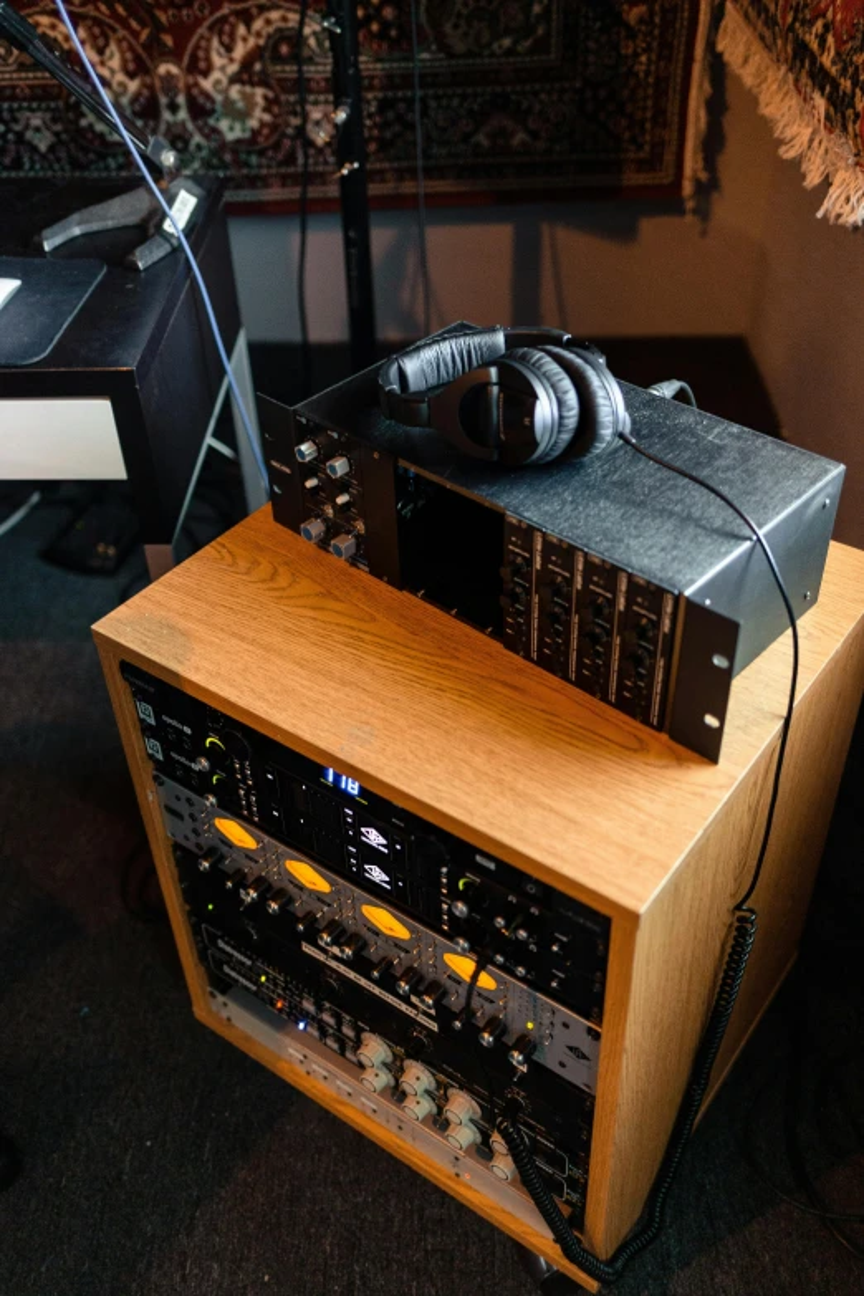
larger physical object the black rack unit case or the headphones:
the black rack unit case
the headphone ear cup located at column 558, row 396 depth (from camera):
1.47 m
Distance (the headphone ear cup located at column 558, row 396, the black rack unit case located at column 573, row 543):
0.12 m
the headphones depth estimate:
1.48 m
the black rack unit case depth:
1.44 m
